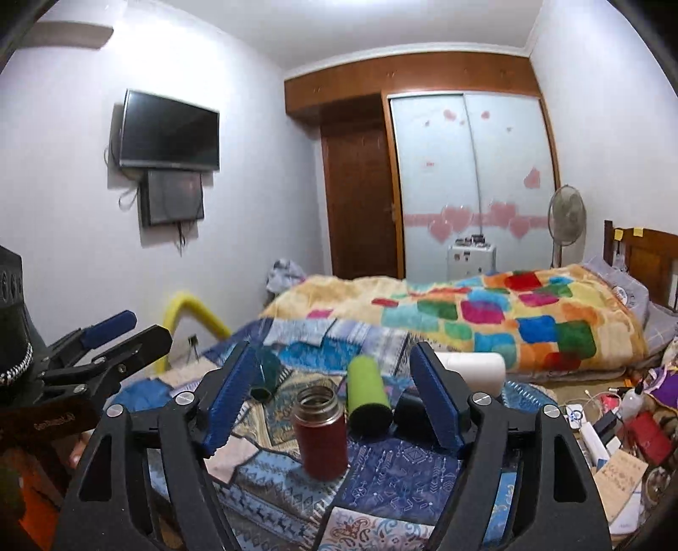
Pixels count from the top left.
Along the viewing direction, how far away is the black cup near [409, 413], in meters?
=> Close to 0.323 m.
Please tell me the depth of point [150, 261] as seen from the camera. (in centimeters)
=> Depth: 113.6 cm.
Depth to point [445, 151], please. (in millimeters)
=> Depth: 1897 mm.
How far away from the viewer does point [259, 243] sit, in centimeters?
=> The camera is 203.2 cm from point [259, 243].
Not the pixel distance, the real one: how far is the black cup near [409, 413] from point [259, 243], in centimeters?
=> About 190.5 cm.
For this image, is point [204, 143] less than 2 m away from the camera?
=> yes
